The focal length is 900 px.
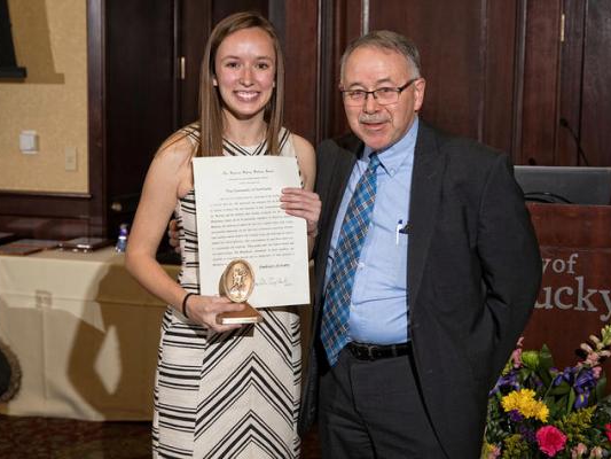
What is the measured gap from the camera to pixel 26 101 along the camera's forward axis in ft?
15.3

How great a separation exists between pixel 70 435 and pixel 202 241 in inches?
91.8

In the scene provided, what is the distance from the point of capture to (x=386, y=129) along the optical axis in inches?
76.9

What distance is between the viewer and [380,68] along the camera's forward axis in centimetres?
192

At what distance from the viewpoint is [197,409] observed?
214 centimetres

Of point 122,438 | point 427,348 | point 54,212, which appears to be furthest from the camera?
point 54,212

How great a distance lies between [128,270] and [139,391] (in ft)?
6.65

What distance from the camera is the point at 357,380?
2.01m

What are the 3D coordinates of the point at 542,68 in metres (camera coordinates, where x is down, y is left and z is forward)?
(-0.74, -1.10, 4.14)

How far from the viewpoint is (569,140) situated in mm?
4249

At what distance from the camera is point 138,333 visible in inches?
160

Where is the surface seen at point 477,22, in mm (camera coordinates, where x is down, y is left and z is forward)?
(-956, -794, 4142)

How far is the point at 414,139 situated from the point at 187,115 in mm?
3615

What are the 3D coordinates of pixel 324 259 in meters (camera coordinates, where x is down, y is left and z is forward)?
(0.07, -0.05, 2.11)

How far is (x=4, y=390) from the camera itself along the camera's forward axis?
11.2 ft

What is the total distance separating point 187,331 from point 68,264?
2.13 metres

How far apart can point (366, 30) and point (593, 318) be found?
189cm

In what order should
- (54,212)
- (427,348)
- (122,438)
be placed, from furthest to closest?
(54,212)
(122,438)
(427,348)

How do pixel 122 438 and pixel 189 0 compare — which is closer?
pixel 122 438

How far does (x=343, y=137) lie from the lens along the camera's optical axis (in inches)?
90.4

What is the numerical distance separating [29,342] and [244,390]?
235 cm

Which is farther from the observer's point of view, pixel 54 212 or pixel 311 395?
pixel 54 212

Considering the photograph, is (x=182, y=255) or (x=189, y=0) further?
(x=189, y=0)
